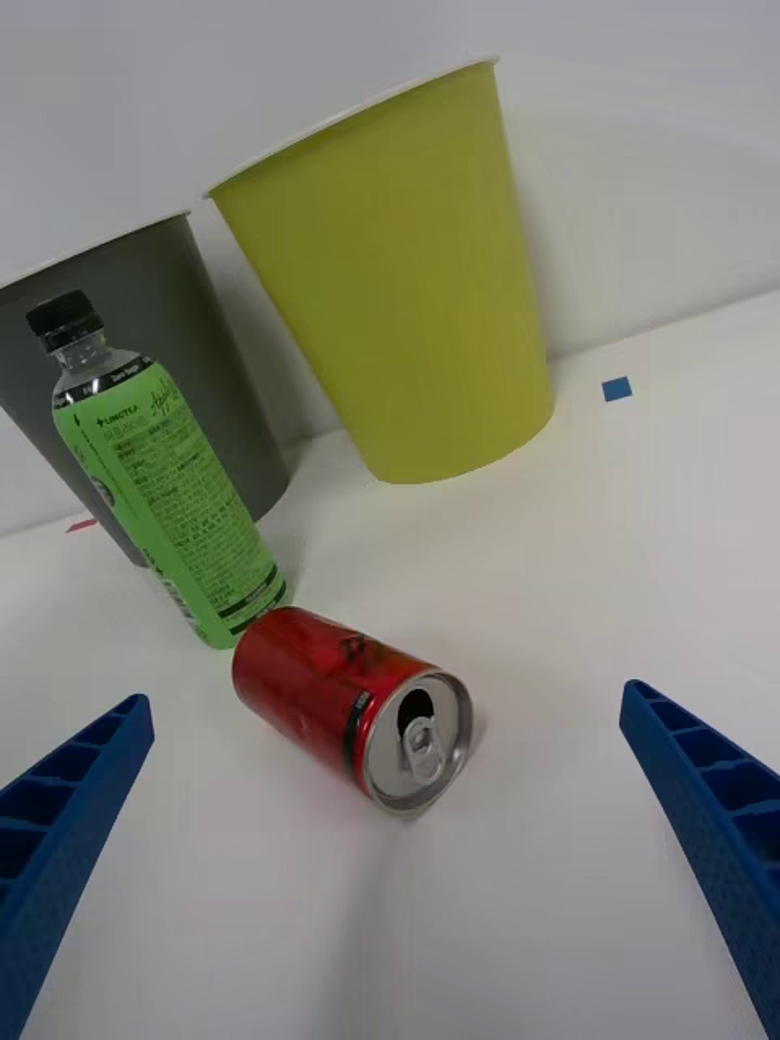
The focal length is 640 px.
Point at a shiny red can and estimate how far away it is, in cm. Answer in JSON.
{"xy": [346, 706], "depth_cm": 22.5}
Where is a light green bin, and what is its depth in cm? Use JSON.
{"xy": [408, 275], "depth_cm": 38.1}
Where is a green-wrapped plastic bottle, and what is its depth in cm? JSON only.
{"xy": [158, 475], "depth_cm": 32.6}
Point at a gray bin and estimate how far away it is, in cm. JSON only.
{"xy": [215, 358], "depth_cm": 48.5}
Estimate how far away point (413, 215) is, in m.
0.363
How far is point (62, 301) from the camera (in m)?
0.303
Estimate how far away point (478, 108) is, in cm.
35.8
